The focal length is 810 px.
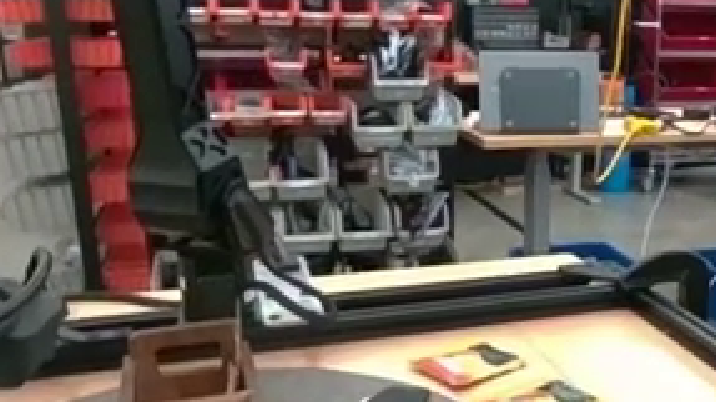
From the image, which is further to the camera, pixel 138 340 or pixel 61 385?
pixel 61 385

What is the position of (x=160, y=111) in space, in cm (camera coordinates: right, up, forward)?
(-13.3, 6.1, 61.0)

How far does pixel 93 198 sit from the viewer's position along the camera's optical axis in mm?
2650

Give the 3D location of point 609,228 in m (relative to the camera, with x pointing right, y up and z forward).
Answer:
(1.112, -0.116, 3.433)

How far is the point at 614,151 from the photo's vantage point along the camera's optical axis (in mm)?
2240

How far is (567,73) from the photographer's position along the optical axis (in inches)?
87.44

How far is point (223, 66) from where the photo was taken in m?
2.279

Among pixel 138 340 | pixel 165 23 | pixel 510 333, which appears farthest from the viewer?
pixel 510 333

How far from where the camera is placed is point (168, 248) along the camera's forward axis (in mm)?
662

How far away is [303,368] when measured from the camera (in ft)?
2.083

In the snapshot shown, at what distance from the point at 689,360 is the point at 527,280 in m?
0.200

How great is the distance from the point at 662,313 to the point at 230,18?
5.685ft

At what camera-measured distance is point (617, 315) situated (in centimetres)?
69.7

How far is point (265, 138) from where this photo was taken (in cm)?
227.5

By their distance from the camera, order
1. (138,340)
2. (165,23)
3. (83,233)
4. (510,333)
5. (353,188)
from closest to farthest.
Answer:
(138,340) → (165,23) → (510,333) → (353,188) → (83,233)

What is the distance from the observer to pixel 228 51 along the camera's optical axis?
2.265 metres

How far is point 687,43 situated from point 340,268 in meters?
1.938

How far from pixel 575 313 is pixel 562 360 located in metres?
0.104

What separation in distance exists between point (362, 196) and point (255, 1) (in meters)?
0.575

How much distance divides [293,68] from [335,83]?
11.4 cm

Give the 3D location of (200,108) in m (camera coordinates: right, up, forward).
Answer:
(-0.109, 0.066, 0.628)

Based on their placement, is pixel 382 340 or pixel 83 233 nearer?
pixel 382 340

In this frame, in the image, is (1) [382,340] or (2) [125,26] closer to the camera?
(2) [125,26]
